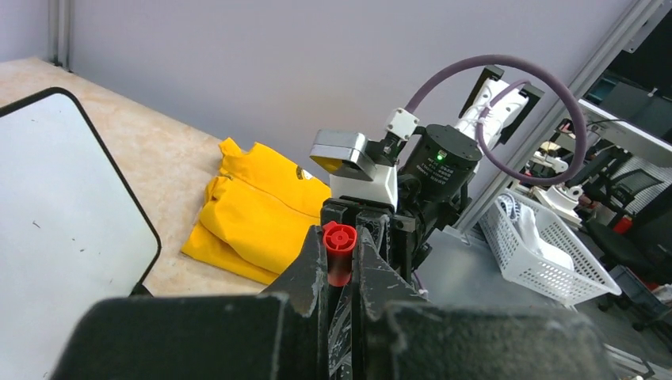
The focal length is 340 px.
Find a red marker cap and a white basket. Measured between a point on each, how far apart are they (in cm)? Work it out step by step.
Red marker cap: at (339, 239), depth ≈ 12.1 cm
White basket: at (577, 285), depth ≈ 78.6 cm
Gap in the image plane ≈ 58.5 cm
Depth gap = 78.6 − 12.1 = 66.5 cm
Total distance = √(gap in the image plane² + depth gap²) = √(58.5² + 66.5²) = 88.6 cm
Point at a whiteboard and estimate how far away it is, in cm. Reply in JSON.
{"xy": [80, 245], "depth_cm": 31.0}
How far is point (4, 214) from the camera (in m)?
0.250
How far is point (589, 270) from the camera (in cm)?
84.2
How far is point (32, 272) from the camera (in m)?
0.264
